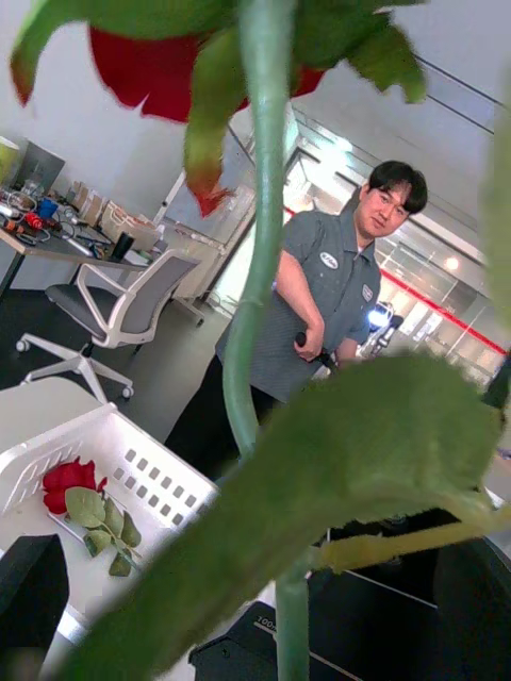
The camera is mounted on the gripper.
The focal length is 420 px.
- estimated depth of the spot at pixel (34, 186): 223.5 centimeters
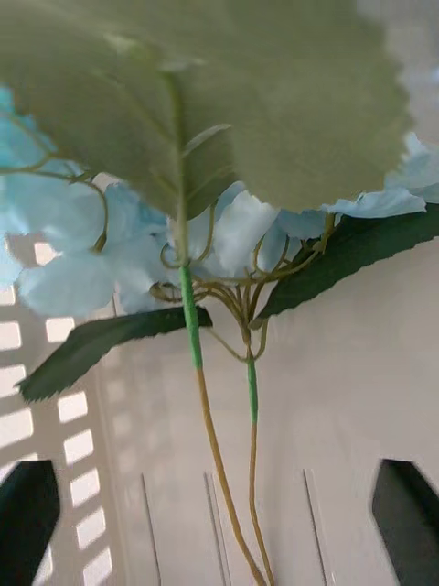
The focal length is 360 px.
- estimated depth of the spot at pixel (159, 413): 23.2 centimeters
